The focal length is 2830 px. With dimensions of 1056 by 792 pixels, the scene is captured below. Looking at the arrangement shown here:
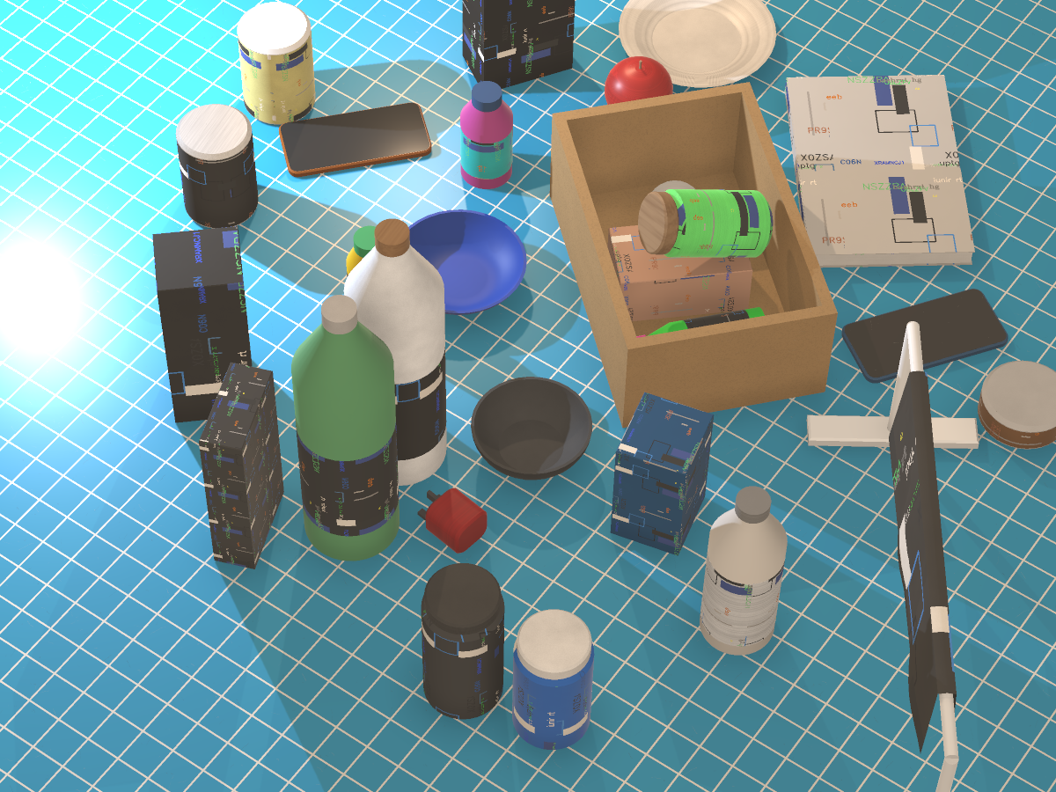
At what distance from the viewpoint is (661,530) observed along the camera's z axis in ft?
8.44

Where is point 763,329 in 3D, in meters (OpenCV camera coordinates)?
(0.217, -0.061, 2.610)

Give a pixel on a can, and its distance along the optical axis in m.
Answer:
[217, 165], 2.746 m

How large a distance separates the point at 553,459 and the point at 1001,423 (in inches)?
16.60

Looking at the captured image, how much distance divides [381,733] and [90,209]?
0.68 meters

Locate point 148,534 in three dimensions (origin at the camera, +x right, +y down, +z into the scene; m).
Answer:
(-0.348, 0.127, 2.600)

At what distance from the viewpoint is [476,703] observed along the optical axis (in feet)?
8.08

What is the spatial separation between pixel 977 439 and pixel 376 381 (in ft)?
2.01

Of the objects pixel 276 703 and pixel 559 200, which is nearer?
pixel 276 703

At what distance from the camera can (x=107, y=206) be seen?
9.320 feet

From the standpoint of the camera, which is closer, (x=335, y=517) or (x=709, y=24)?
(x=335, y=517)

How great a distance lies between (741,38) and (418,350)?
687 mm

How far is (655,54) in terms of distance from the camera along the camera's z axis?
2.97 m

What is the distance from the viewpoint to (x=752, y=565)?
95.34 inches

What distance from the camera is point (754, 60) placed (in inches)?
116.39

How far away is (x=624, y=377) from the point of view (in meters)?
2.63

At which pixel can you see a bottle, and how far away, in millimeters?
[413, 341], 2471 millimeters

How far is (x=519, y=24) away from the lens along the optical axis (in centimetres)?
288.0

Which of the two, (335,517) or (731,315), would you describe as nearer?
(335,517)
